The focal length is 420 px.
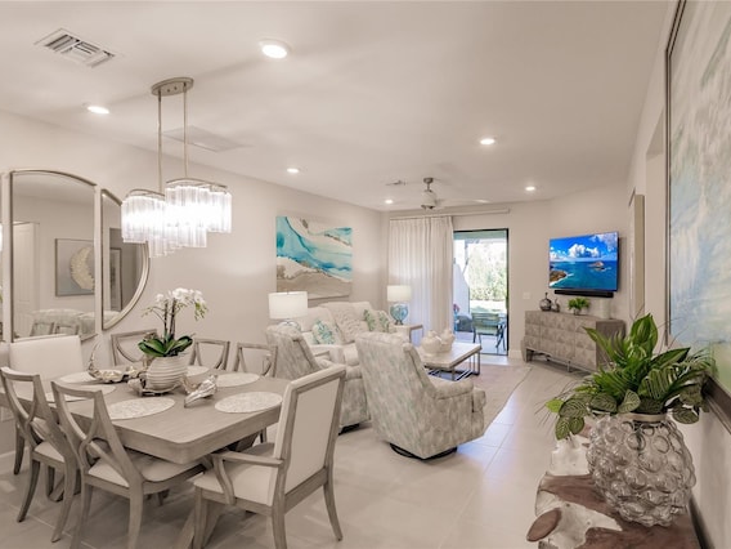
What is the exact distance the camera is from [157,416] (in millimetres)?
2214

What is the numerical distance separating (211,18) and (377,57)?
86 cm

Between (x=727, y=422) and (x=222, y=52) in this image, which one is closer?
(x=727, y=422)

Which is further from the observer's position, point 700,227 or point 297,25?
point 297,25

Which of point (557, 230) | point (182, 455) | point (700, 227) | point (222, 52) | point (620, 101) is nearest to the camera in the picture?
point (700, 227)

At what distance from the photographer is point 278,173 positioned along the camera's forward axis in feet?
16.9

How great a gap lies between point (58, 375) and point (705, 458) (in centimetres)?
387

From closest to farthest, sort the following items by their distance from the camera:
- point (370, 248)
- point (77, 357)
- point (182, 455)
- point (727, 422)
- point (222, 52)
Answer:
point (727, 422)
point (182, 455)
point (222, 52)
point (77, 357)
point (370, 248)

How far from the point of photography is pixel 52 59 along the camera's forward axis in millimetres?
2477

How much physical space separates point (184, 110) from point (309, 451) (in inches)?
97.2

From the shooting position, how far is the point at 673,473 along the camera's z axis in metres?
0.98

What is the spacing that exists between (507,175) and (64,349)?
4.84 meters

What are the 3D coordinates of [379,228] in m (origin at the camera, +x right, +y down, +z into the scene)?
(0.27, -0.89, 8.27)

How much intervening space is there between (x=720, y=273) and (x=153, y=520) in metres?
3.00

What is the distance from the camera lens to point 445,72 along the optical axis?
2551 mm

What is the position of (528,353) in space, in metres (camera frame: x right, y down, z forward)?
(2.63, 1.28, 6.75)

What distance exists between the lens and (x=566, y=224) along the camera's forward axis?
21.2 ft

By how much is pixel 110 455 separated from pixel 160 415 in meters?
0.32

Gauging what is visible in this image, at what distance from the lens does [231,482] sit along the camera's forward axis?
2.06 metres

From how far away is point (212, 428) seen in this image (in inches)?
80.3

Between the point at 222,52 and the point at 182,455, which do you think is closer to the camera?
the point at 182,455

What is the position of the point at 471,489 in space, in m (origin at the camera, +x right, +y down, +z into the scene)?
(0.73, 1.46, 2.87)

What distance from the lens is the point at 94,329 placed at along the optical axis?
12.4ft
